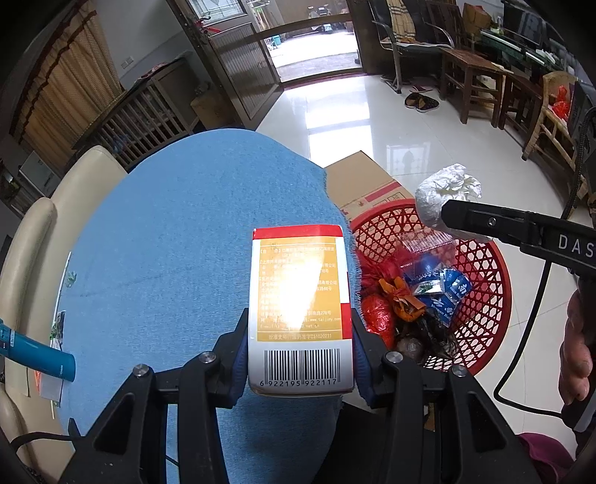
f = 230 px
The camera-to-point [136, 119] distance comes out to one hundred forty-two centimetres.
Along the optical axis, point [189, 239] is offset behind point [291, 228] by eighteen centimetres.
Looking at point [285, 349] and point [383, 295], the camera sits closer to point [285, 349].
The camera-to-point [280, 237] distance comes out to eleven centimetres.
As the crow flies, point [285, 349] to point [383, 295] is twenty-three centimetres.
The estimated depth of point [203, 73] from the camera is one hundred sixty centimetres.
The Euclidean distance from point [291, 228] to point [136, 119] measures two hundred thirty-one centimetres.
